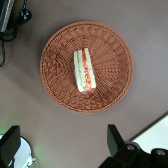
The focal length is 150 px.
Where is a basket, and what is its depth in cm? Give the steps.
Pixel: (115, 56)
Endpoints: (53, 34), (119, 100)
Size in the image = √((119 - 53)² + (100 - 34)²) = 93 px
Physical size ≈ 29.0 cm
Distance = focal length × physical size / size in the image = 150 × 29.0 / 93 = 46.8 cm
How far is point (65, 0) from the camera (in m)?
0.467
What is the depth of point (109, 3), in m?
0.457
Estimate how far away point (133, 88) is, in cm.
52.4
